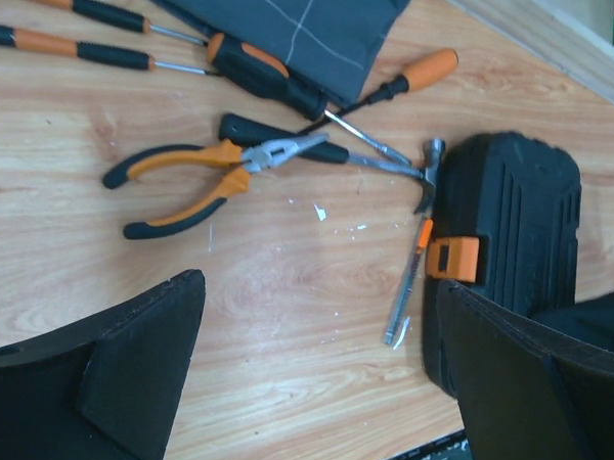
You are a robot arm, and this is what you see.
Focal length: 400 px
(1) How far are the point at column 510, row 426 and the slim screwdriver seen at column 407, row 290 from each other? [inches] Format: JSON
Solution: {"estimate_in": 11}
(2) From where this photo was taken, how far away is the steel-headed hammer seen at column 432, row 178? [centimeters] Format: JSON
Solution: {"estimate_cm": 38}
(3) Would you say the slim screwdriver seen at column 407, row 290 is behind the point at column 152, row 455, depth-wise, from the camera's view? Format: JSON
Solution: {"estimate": true}
